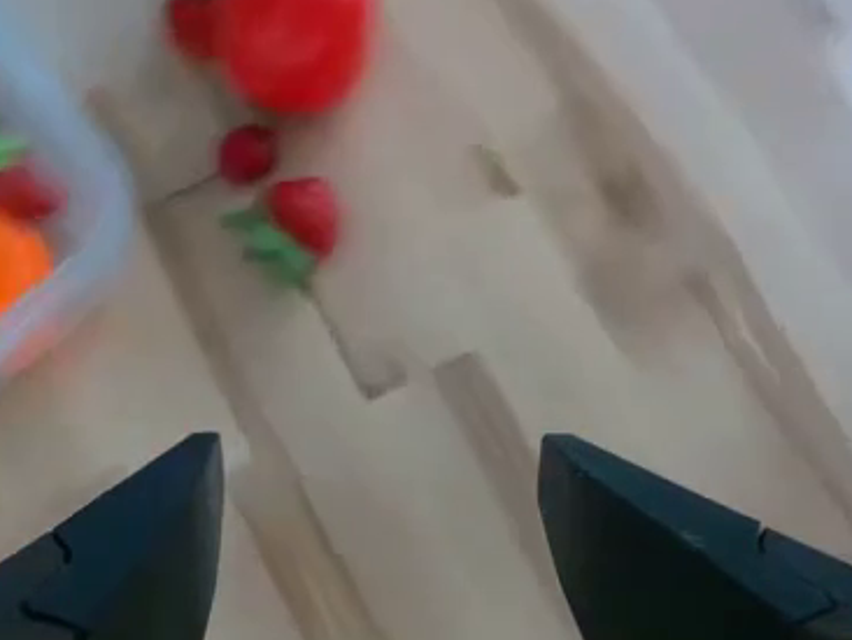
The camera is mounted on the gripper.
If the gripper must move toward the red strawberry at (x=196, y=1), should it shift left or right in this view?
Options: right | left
left
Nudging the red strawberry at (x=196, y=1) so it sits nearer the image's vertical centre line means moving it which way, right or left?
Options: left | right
right
